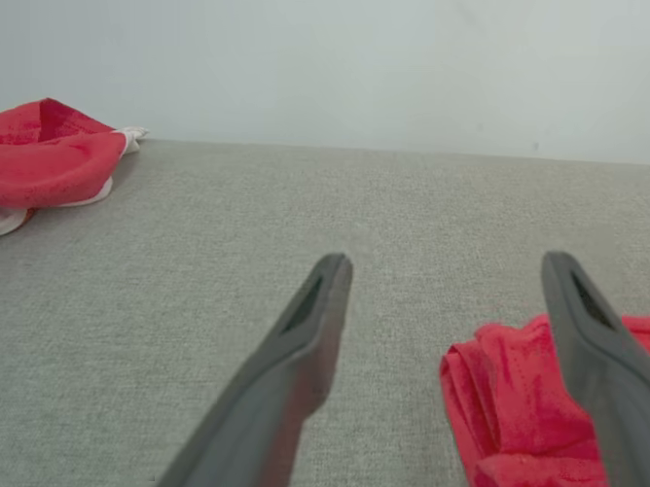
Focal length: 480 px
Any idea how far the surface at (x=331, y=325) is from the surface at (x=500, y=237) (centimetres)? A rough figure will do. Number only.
22
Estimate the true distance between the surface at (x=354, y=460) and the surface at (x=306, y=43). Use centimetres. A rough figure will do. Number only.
55
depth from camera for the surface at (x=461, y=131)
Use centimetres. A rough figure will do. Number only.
67
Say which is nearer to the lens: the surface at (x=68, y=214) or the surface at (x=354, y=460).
surface at (x=354, y=460)
